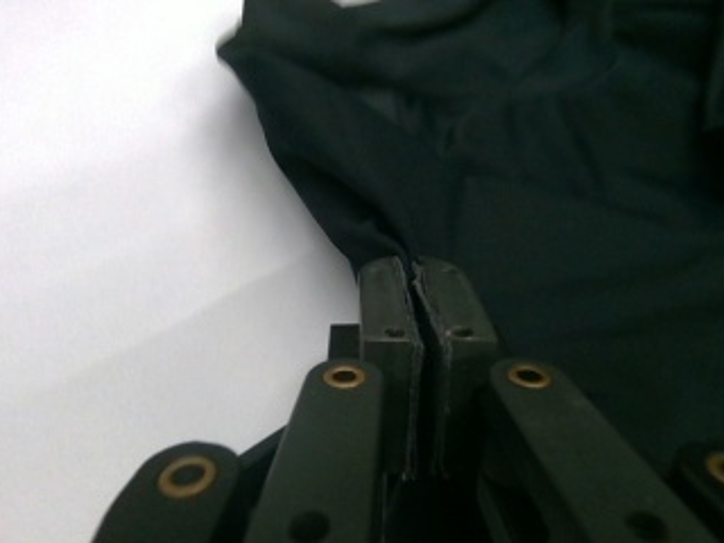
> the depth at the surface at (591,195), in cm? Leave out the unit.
15.6
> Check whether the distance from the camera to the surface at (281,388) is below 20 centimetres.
Yes.
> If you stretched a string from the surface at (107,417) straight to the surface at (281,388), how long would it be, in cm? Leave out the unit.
3.9
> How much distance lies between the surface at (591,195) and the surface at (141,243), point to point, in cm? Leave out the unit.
13.5
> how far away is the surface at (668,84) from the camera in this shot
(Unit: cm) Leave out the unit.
18.4
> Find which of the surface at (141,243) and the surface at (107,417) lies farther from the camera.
surface at (141,243)
